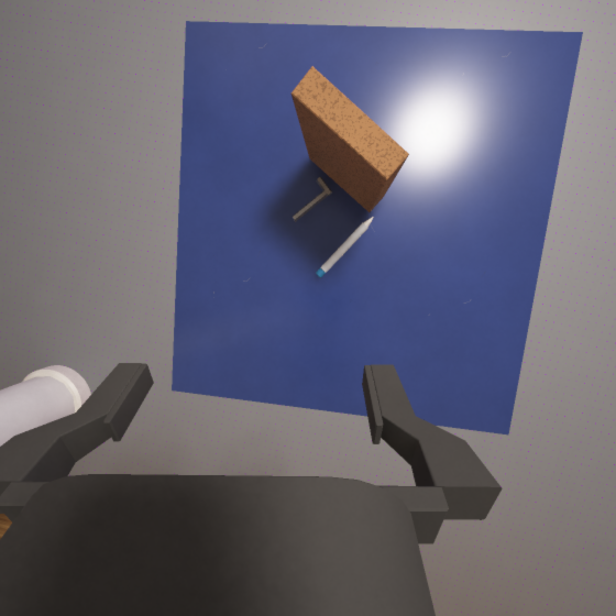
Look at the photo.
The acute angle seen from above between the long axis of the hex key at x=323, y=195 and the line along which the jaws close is 38°.
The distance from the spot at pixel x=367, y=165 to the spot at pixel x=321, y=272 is 15.4 centimetres.
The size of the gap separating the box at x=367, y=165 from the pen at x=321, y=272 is 0.6 centimetres.
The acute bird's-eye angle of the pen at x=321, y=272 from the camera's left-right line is 47°.
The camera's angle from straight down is 9°.
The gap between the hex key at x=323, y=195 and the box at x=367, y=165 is 0.6 centimetres.
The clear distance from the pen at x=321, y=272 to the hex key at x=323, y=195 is 4.8 centimetres.
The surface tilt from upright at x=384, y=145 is 90°.
